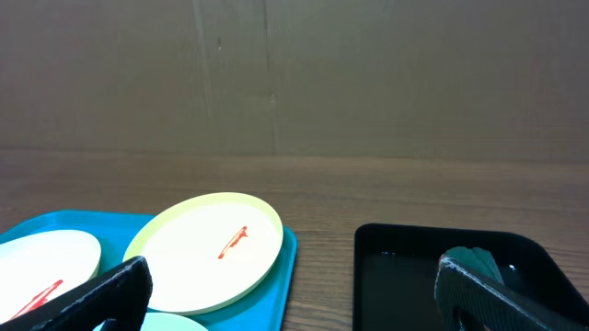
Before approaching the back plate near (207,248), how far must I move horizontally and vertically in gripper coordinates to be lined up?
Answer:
It's 4.2 inches left and 7.0 inches down in the gripper's frame.
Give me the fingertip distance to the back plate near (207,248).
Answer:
That's about 11.9 inches.
